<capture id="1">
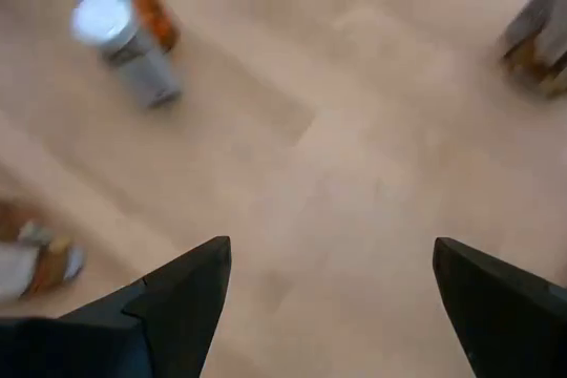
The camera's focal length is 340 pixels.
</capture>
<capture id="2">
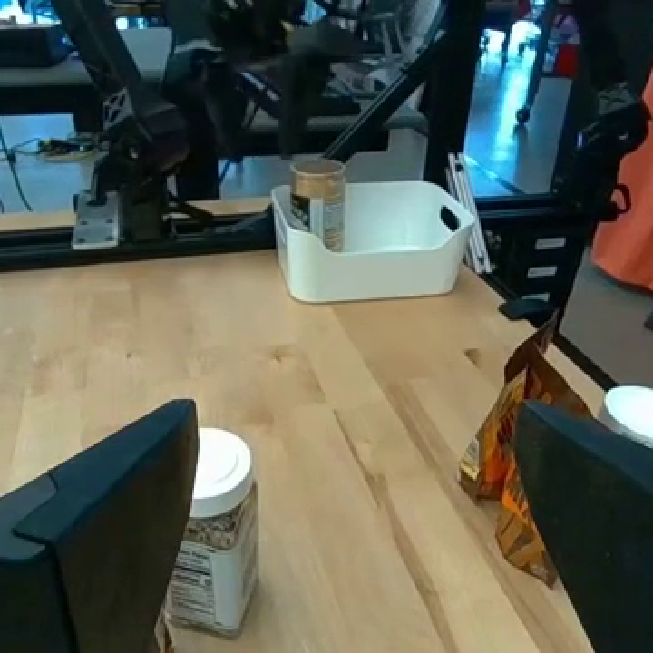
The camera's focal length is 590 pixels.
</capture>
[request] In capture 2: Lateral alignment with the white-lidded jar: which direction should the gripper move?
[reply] Right.
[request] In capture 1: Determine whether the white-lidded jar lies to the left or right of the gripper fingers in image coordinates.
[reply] Left.
